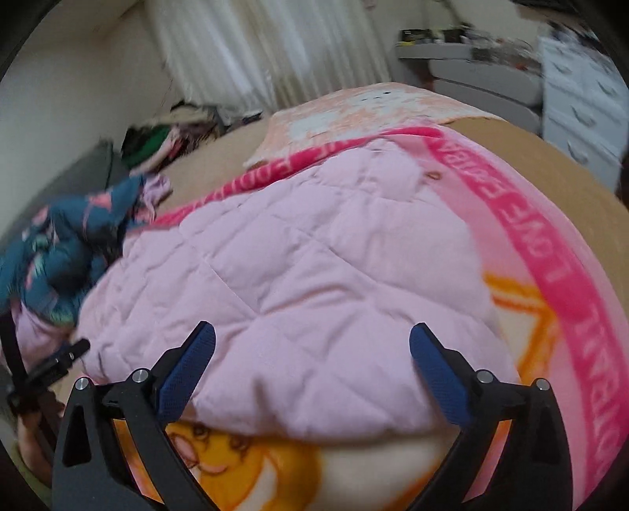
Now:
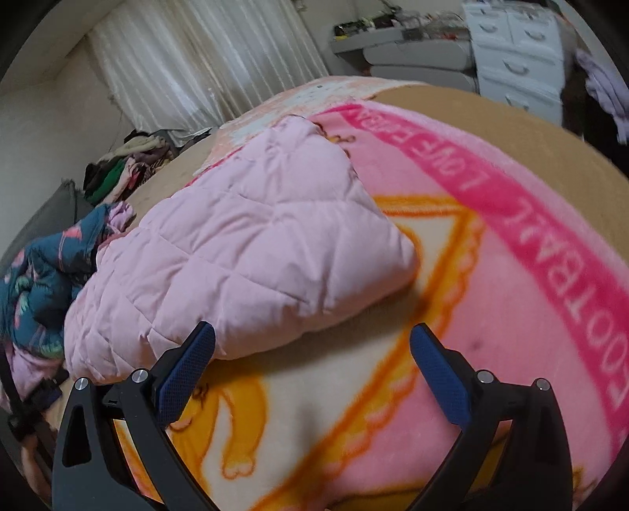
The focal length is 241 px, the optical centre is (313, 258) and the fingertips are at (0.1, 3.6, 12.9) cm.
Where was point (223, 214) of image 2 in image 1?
[309, 276]
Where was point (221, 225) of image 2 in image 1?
[307, 292]
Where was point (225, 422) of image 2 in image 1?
[268, 482]
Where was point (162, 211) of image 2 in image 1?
[215, 224]
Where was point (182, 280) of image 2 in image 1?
[246, 344]
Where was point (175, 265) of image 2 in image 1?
[237, 324]
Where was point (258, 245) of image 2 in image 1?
[355, 333]
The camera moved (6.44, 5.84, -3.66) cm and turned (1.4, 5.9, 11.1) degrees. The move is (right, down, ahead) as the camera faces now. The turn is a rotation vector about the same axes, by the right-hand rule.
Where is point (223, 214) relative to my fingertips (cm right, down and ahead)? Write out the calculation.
In image 1: (309, 276)
Lens distortion: small
Without the rotation = (309, 276) rotated by (-1.4, -5.9, -11.1) degrees = (288, 285)
Parallax in y = 285 - 214 = 71 px
Pixels from centre = 285 - 258 = 27 px
Depth = (focal length × move down - pixels from centre × move ahead) / parallax = (241 × 5.84 - 27 × (-3.66)) / 71 = (1407.44 - (-98.82)) / 71 = 1506.26 / 71 = 21.2 cm
Right of the camera ≈ -8.4 cm
Down from the camera ≈ -4.1 cm
From the fingertips = (right, down, depth) - fingertips = (-8.4, -4.1, 21.2) - (0.1, 3.6, 12.9) = (-8.5, -7.7, 8.3) cm
Between the fingers? no
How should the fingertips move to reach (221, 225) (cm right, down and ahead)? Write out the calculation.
In image 1: (307, 292)
Lens distortion: small
Without the rotation = (307, 292) rotated by (-1.4, -5.9, -11.1) degrees = (289, 301)
Parallax in y = 301 - 225 = 76 px
Pixels from centre = 301 - 258 = 43 px
Depth = (focal length × move down - pixels from centre × move ahead) / parallax = (241 × 5.84 - 43 × (-3.66)) / 76 = (1407.44 - (-157.38)) / 76 = 1564.82 / 76 = 20.6 cm
Right of the camera ≈ -8.4 cm
Down from the camera ≈ -3.0 cm
From the fingertips = (right, down, depth) - fingertips = (-8.4, -3.0, 20.6) - (0.1, 3.6, 12.9) = (-8.5, -6.6, 7.7) cm
Between the fingers? no
